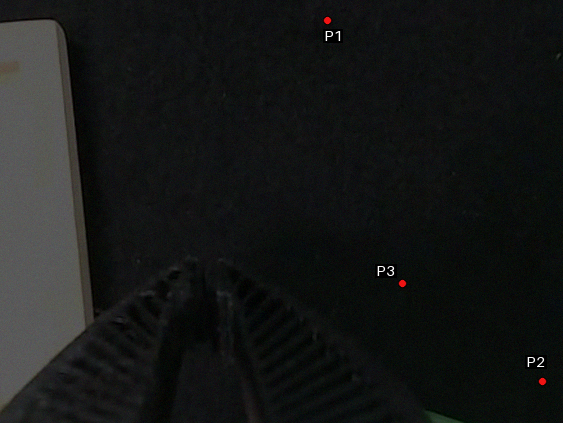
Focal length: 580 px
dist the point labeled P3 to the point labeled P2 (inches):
1.7
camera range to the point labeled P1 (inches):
6.4
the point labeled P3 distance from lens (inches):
6.2
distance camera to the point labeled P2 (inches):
6.3
